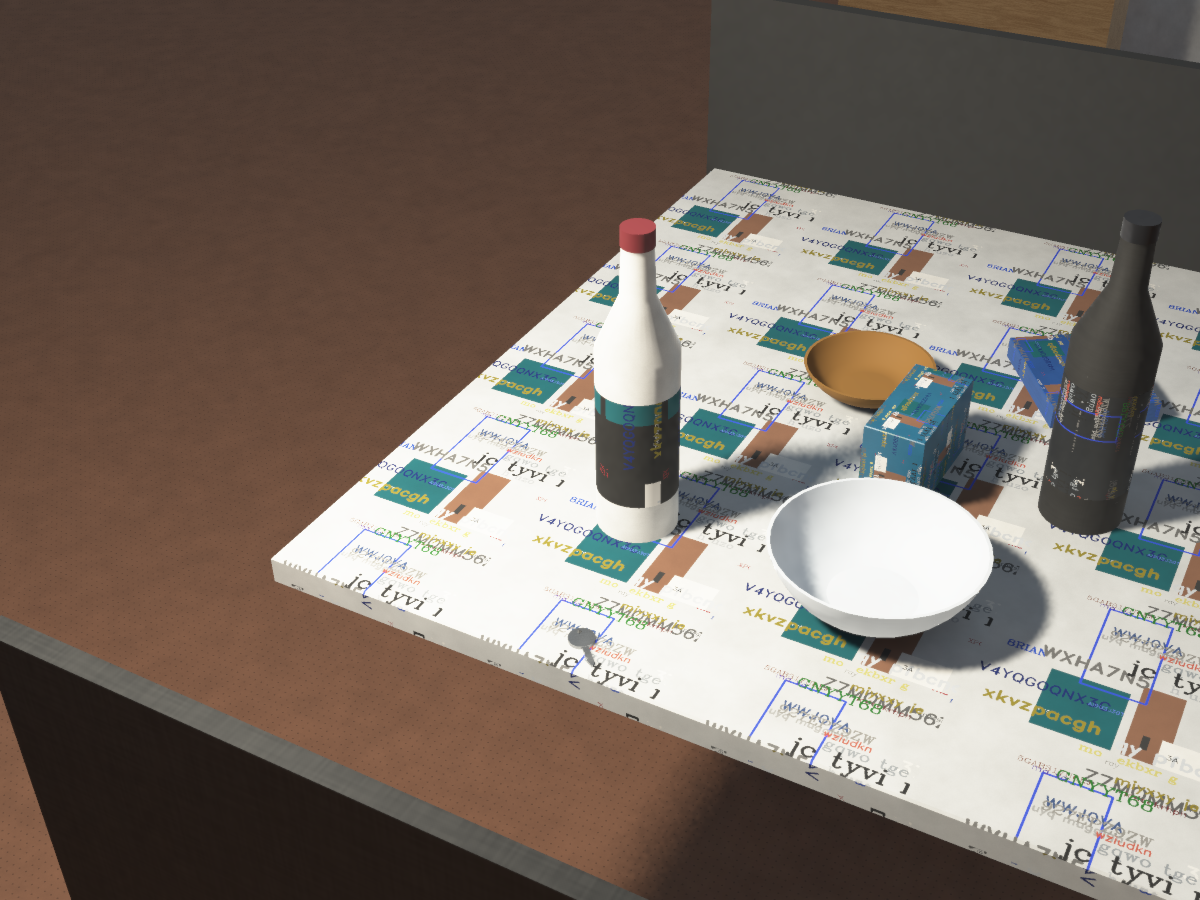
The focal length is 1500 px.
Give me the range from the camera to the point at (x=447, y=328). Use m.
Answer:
About 3.44 m
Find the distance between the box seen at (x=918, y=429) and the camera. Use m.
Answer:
About 1.36 m
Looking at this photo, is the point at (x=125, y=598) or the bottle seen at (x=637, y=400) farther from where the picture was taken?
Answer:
The point at (x=125, y=598)
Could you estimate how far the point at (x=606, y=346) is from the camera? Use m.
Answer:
About 1.27 m
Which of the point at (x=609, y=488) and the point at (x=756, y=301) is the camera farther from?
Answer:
The point at (x=756, y=301)
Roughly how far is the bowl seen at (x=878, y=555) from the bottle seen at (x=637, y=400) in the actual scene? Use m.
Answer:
About 0.26 m
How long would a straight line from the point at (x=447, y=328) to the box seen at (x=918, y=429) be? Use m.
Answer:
About 2.19 m
